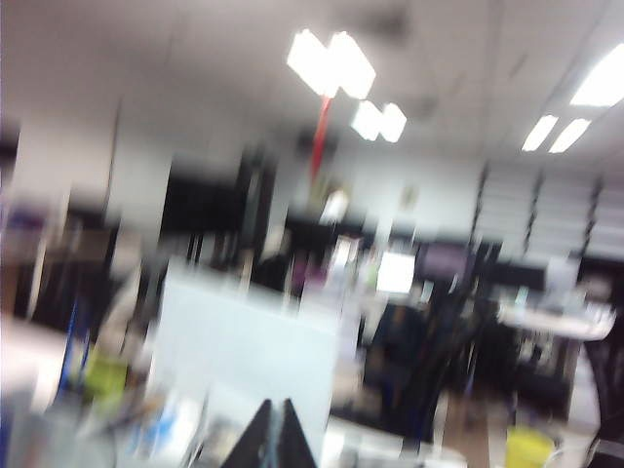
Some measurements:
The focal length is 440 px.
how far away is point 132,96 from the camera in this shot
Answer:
505.2 cm
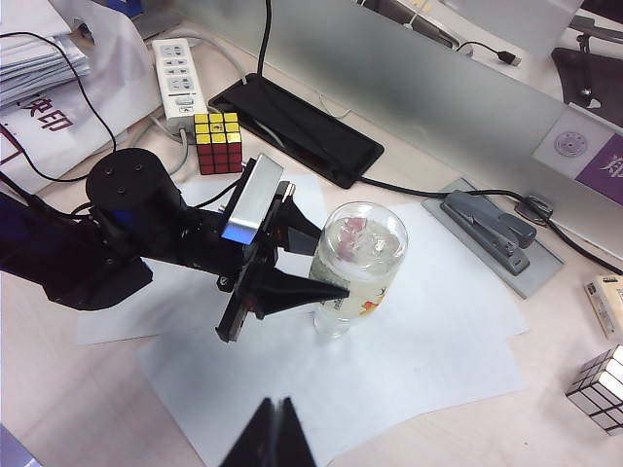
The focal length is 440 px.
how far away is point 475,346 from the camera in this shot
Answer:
51.0 cm
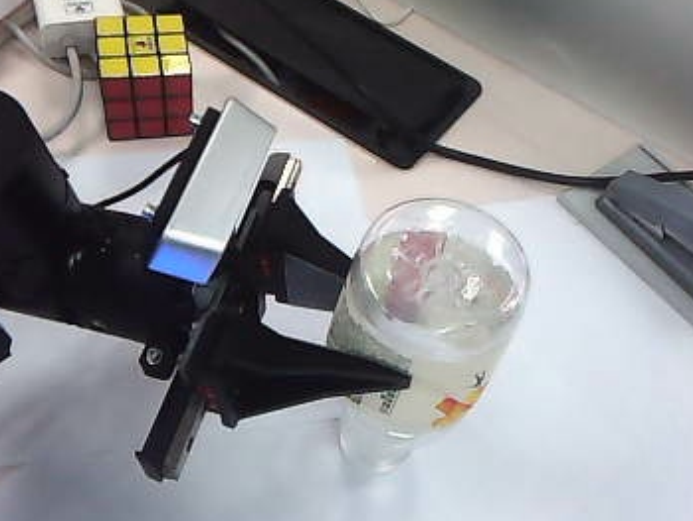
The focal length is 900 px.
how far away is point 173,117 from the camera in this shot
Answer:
59.8 cm
